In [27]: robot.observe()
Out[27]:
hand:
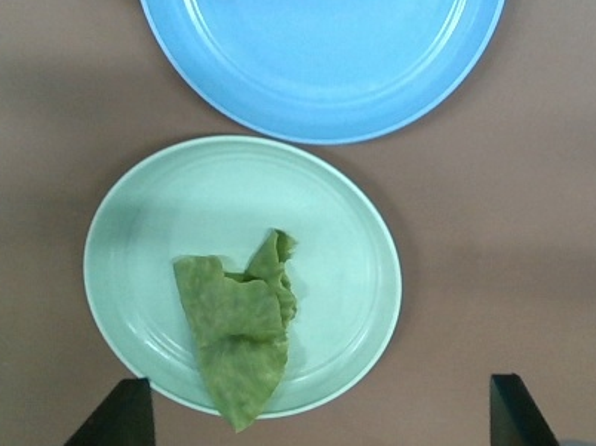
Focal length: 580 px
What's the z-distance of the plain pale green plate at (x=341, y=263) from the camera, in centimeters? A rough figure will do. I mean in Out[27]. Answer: About 38 cm from the camera.
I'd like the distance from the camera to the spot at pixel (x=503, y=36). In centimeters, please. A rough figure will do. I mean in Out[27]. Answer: It's about 32 cm away.
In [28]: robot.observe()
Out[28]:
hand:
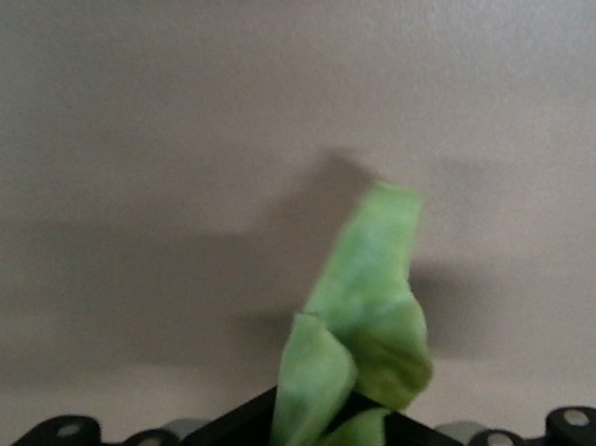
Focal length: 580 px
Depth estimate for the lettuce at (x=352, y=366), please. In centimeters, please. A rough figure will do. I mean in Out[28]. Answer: Roughly 12 cm.
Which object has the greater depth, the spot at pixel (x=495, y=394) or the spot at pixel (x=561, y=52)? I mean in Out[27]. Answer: The spot at pixel (x=561, y=52), I'd say.
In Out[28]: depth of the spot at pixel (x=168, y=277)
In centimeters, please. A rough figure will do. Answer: Close to 16 cm.
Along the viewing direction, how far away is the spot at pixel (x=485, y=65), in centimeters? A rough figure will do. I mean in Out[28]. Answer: Close to 13 cm.
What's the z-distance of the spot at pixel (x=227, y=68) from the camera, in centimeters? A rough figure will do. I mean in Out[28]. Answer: The camera is 14 cm from the spot at pixel (x=227, y=68).
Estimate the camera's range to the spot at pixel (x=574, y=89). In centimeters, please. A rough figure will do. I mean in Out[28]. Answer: 14 cm from the camera.
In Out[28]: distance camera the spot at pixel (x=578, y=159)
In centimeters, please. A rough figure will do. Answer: It's about 14 cm away.
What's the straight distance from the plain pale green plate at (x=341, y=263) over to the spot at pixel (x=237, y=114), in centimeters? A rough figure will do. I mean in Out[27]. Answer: roughly 12 cm
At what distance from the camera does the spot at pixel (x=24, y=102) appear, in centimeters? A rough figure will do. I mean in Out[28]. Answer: 14 cm from the camera.
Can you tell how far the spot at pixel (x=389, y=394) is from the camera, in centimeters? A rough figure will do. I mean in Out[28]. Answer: Its depth is about 13 cm.
